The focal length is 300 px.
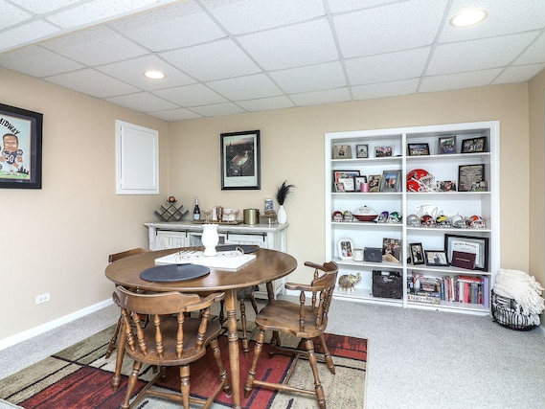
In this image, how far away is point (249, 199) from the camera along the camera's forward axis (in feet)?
13.8

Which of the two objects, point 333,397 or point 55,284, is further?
point 55,284

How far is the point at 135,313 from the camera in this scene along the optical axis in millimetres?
1576

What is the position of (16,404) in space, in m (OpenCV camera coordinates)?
(-1.59, 1.25, 1.81)

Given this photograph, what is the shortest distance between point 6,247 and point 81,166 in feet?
3.56

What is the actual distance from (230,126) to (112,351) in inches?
119

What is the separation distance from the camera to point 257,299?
378 centimetres

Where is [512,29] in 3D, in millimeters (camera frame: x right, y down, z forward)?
(1653, -1209, 2159)

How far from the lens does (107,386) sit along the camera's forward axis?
200 centimetres

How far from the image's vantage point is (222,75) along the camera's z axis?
283 centimetres

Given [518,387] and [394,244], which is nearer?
[518,387]

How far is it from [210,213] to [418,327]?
9.31 ft

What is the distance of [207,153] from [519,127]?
3696 mm

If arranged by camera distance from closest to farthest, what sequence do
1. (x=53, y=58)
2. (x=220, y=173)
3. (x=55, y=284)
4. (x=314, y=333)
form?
(x=314, y=333) → (x=53, y=58) → (x=55, y=284) → (x=220, y=173)

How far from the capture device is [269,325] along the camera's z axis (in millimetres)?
1948

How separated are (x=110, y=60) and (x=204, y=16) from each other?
3.51ft

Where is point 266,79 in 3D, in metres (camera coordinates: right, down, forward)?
(-0.06, -1.23, 2.99)

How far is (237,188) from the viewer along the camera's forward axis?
13.9ft

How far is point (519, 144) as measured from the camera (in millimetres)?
3235

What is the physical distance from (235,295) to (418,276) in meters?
2.75

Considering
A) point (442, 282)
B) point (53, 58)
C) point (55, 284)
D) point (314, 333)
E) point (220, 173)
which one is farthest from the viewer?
point (220, 173)

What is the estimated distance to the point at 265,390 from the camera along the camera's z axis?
1995 mm

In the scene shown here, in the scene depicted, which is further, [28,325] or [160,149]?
[160,149]
